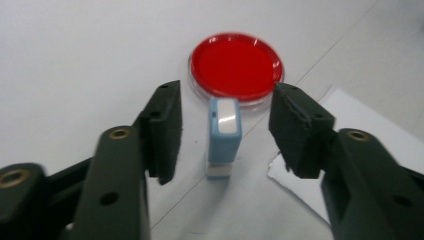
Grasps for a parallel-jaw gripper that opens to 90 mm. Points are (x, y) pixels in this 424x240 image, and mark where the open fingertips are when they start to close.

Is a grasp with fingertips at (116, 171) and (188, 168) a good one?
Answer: No

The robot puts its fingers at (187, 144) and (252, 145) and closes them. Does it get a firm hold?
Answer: Yes

